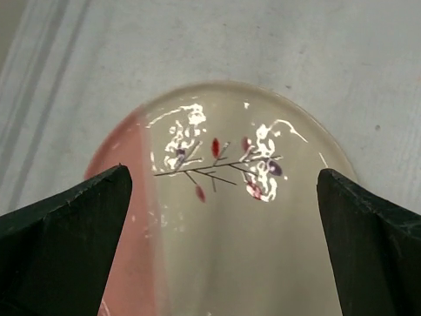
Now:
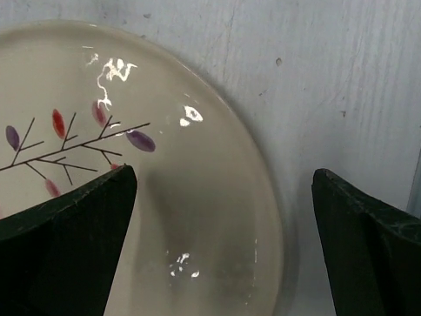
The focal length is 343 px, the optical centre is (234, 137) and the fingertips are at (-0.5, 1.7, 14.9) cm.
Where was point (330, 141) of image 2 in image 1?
[411, 188]
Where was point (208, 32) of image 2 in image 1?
[329, 102]
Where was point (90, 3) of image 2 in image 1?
[250, 75]
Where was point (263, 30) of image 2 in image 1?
[368, 105]
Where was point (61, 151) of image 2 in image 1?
[212, 166]
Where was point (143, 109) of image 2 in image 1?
[279, 146]
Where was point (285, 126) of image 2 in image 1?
[378, 173]
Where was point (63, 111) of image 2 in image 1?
[220, 140]
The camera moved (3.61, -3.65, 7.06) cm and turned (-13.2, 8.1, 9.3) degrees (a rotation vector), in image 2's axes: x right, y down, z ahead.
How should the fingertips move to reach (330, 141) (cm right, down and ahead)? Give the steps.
In image 1: (411, 188)
Lens distortion: small
Without the rotation = (411, 188) rotated by (13.2, -8.1, -9.3) degrees = (353, 84)
Parallax in y = 84 − 141 = -57 px
Pixels from centre = 84 − 137 = -53 px
Depth = (focal length × move down − pixels from centre × move ahead) ÷ parallax = (343 × (-3.65) − (-53) × 7.06) ÷ (-57) = (-1251.95 − (-374.18)) ÷ (-57) = -877.77 ÷ (-57) = 15.4 cm
Right of the camera = (x − centre x) × depth ÷ focal length = (330 − 234) × 15.4 ÷ 343 = 4.3 cm
Down from the camera = (y − centre y) × depth ÷ focal length = (141 − 137) × 15.4 ÷ 343 = 0.2 cm
From the fingertips = (right, down, depth) − fingertips = (4.3, 0.2, 15.4) − (-0.5, 1.7, 14.9) = (4.8, -1.5, 0.5) cm
Would the fingertips close on that exact spot? maybe
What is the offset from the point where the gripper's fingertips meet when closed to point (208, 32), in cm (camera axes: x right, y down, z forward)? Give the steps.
In image 1: (329, 102)
Lens distortion: small
Without the rotation = (329, 102) rotated by (13.2, -8.1, -9.3) degrees = (269, 9)
Parallax in x = 269 − 208 = 61 px
Pixels from centre = 269 − 234 = 35 px
Depth = (focal length × move right − pixels from centre × move ahead) ÷ parallax = (343 × 3.61 − 35 × 7.06) ÷ 61 = (1238.23 − 247.1) ÷ 61 = 991.13 ÷ 61 = 16.2 cm
Right of the camera = (x − centre x) × depth ÷ focal length = (208 − 234) × 16.2 ÷ 343 = -1.2 cm
Down from the camera = (y − centre y) × depth ÷ focal length = (32 − 137) × 16.2 ÷ 343 = -5.0 cm
From the fingertips = (right, down, depth) − fingertips = (-1.2, -5.0, 16.2) − (-0.5, 1.7, 14.9) = (-0.7, -6.7, 1.3) cm
Would the fingertips close on that exact spot? no
